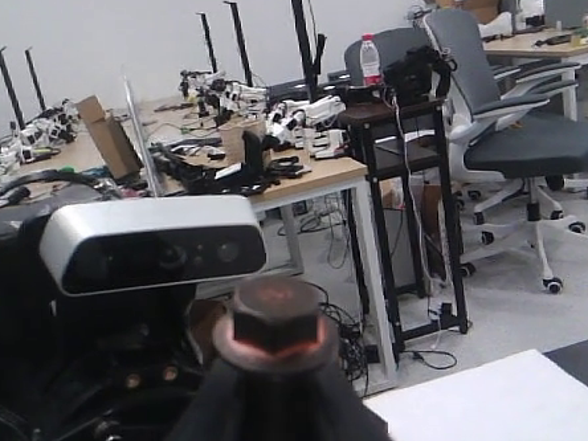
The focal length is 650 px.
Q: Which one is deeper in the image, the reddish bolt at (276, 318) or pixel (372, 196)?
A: pixel (372, 196)
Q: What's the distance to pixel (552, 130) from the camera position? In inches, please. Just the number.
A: 103.2
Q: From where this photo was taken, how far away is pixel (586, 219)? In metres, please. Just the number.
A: 2.920
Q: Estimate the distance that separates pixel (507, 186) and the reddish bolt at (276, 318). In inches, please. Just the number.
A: 117.1
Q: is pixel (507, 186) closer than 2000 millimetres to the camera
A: no
